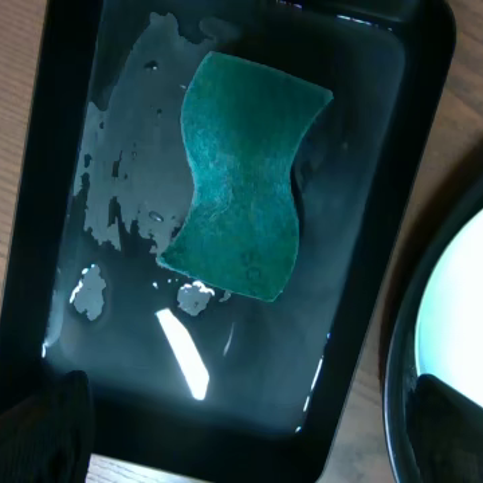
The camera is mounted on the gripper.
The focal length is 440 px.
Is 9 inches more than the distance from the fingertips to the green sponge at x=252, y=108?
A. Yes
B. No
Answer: A
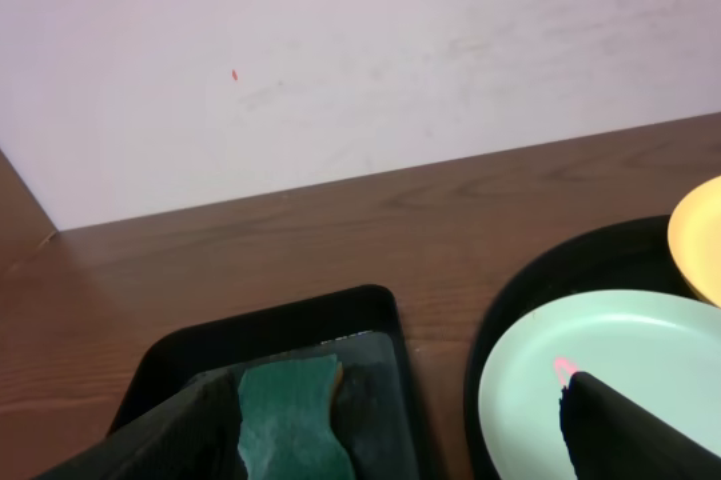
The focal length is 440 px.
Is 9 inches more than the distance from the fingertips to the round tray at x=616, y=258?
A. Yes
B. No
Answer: B
